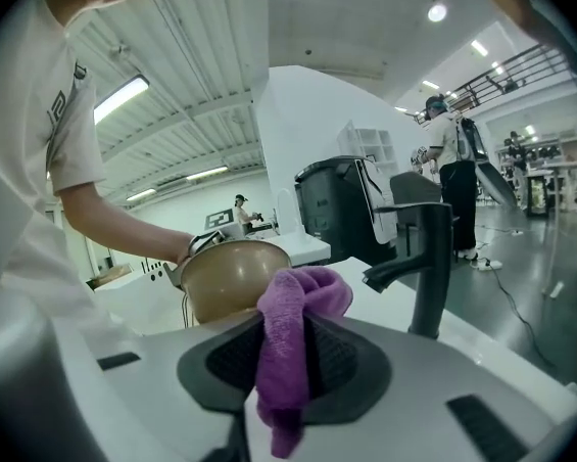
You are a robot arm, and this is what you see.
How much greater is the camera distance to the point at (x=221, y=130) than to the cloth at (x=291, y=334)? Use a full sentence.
The point at (x=221, y=130) is more remote from the camera than the cloth at (x=291, y=334) by 2.36 m.
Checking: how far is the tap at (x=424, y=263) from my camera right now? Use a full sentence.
The estimated depth of the tap at (x=424, y=263) from the camera is 0.13 m.
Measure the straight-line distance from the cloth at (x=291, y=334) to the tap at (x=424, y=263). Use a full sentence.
The direct distance between the cloth at (x=291, y=334) and the tap at (x=424, y=263) works out to 0.16 m.
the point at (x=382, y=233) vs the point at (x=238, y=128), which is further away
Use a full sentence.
Comparing the point at (x=382, y=233) with the point at (x=238, y=128), the object at greater depth is the point at (x=238, y=128).
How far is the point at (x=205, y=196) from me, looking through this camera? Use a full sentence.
The point at (x=205, y=196) is at a depth of 3.87 m.
